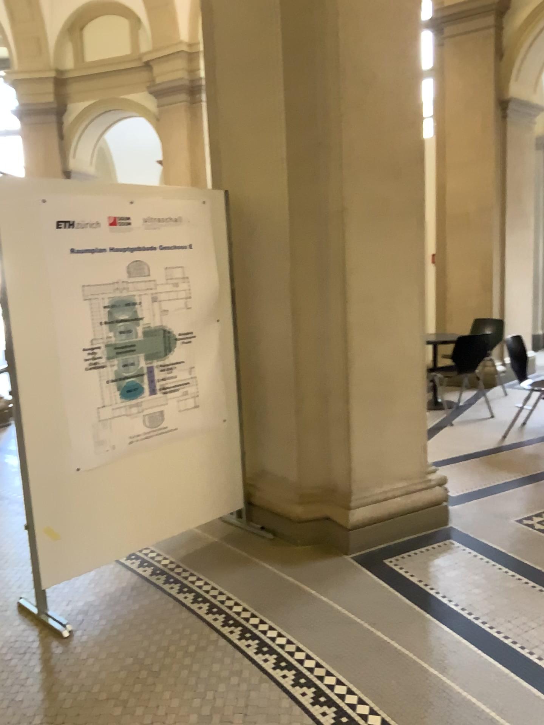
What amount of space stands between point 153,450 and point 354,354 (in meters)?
1.15

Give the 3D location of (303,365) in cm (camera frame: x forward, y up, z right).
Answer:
(331, -3, 16)

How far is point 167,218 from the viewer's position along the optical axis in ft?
9.87

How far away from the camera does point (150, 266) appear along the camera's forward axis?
2.96m

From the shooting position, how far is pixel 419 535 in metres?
3.34

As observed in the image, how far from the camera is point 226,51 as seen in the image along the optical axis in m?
3.27

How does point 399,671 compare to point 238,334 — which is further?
point 238,334

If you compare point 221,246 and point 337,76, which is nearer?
point 337,76

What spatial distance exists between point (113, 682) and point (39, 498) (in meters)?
0.82

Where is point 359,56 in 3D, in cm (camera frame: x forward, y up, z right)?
(300, 150, 43)

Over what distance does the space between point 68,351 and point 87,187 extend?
0.74 meters

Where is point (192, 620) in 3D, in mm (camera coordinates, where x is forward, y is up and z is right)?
(2664, -1139, -352)

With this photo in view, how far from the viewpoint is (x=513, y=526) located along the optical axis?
11.2 feet

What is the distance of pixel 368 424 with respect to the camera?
328 centimetres

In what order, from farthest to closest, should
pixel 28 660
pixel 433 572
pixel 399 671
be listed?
pixel 433 572 > pixel 28 660 > pixel 399 671

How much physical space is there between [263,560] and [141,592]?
63cm

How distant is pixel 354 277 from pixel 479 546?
1.56 m

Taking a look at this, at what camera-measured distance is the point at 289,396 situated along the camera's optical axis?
11.0 ft

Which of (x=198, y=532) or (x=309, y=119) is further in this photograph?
(x=198, y=532)

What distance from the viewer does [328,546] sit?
3240 mm

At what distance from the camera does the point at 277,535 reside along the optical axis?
11.1 ft

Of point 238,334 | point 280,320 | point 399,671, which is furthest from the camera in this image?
point 238,334

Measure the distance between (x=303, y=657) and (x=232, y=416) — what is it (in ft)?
4.77
